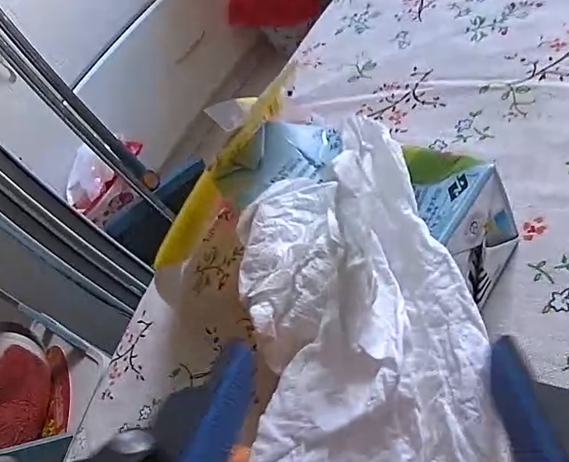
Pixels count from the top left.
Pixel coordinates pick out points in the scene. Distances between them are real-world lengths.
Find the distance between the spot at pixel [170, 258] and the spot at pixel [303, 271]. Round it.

8 cm or so.

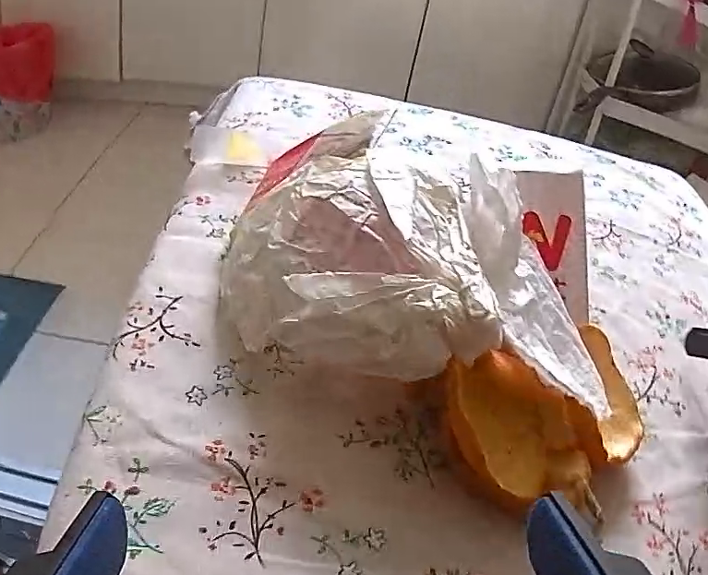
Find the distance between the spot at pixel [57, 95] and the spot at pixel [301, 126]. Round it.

124 cm or so.

